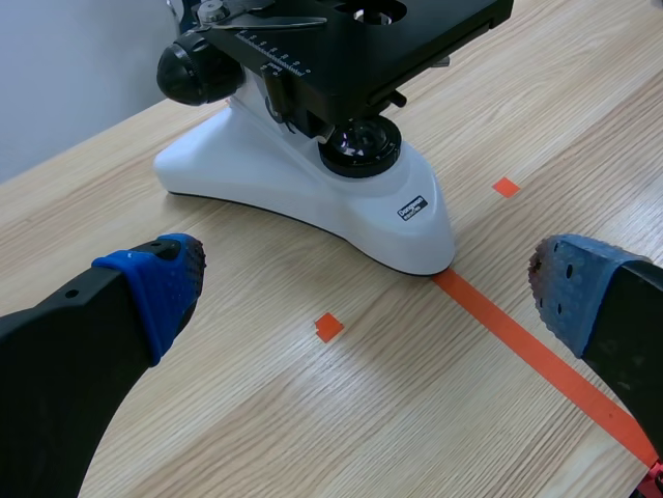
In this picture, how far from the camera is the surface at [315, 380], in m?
0.30 m
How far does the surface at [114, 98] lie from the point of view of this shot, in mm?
1241 mm
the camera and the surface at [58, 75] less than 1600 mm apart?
yes
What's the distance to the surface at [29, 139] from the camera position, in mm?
1087 mm
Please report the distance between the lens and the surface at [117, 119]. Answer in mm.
1268 mm
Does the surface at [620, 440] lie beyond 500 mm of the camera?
no
